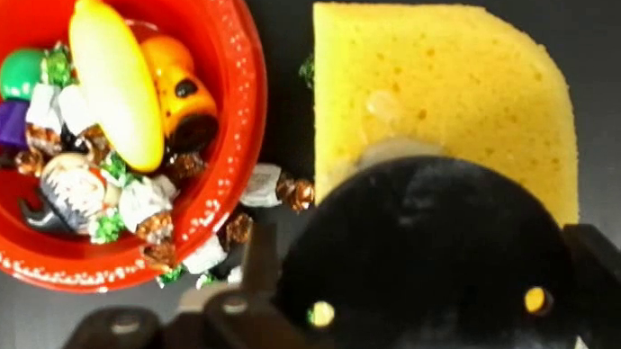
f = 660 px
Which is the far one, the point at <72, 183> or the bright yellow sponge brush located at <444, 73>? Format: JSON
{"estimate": "point at <72, 183>"}
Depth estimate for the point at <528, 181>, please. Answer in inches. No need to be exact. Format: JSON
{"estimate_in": 7}
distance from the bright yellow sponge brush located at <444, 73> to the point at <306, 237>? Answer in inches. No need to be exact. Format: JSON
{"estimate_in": 2}
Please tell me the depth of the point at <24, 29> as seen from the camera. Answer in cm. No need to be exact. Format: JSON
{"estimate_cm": 32}
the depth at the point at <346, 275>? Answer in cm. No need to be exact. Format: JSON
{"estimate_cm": 14}
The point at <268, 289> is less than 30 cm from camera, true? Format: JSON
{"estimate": true}
